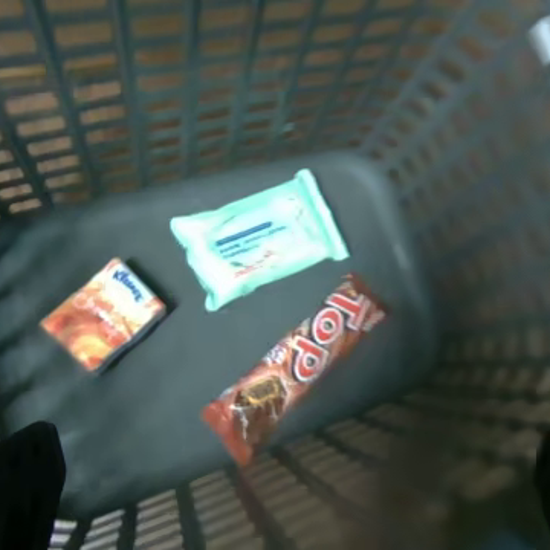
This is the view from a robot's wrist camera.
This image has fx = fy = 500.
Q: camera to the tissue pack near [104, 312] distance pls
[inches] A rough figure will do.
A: Approx. 14 inches
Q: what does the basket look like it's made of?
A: dark plastic
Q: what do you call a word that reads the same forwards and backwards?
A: it's called a palindrome, like "level".
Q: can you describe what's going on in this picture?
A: it's a view down into a dark basket with slatted sides. a pale mint green packet, a small orange kleenex pack and a brown and red snack bar are lying spread out on the bottom.
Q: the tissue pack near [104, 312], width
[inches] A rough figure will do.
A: Approx. 3 inches
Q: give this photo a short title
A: three small items in a basket
